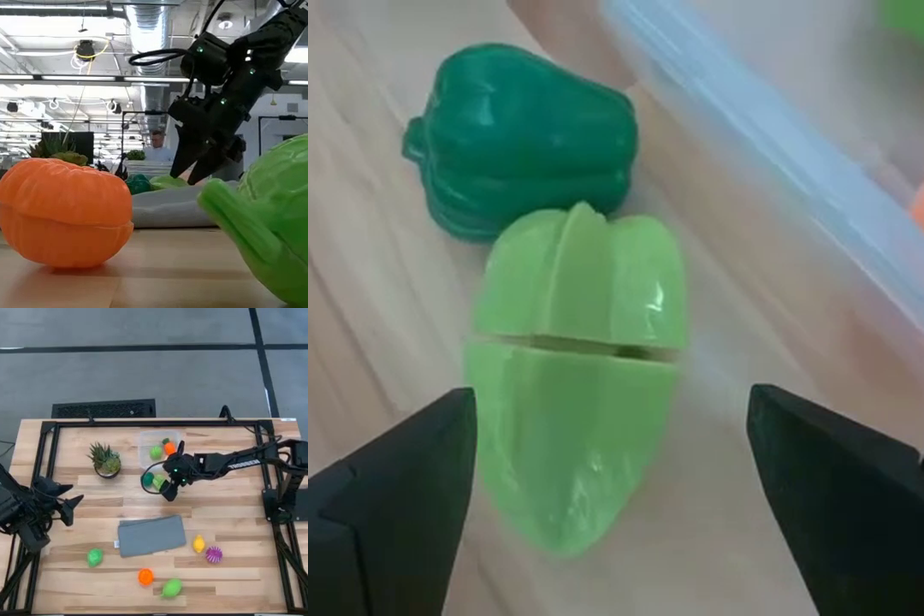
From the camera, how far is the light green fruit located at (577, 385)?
0.11 m
